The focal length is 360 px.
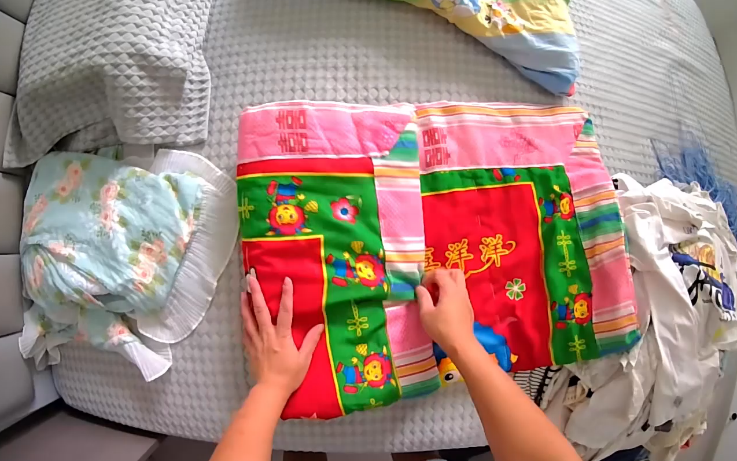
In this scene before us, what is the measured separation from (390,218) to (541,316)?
0.311 metres

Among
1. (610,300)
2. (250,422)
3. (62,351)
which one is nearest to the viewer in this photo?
(250,422)

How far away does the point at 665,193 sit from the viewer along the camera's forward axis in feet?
1.706

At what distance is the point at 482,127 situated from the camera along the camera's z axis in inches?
22.89

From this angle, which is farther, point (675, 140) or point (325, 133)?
point (675, 140)

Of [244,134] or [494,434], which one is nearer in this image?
[494,434]

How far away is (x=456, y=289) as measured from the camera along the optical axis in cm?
50.8

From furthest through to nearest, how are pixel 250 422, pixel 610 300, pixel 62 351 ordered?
pixel 62 351 → pixel 610 300 → pixel 250 422

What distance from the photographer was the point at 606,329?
1.498 feet

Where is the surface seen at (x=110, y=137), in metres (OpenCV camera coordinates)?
(-0.492, -0.196, 0.539)

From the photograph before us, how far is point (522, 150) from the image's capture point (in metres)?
0.577

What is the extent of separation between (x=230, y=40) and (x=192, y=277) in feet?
1.498

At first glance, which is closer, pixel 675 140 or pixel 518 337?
pixel 518 337

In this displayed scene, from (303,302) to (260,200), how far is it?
161mm

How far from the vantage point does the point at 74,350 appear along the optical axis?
1.775ft

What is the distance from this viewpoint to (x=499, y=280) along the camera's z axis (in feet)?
1.868

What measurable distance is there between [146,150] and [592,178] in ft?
2.695

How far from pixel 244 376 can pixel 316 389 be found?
17.1cm

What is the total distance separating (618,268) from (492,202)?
238 mm

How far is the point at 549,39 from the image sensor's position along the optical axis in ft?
1.795

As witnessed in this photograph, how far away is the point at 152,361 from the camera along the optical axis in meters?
0.502

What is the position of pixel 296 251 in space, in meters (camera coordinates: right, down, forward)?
(-0.103, 0.029, 0.505)

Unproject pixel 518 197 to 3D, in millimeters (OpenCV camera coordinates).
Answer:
(253, -60, 567)
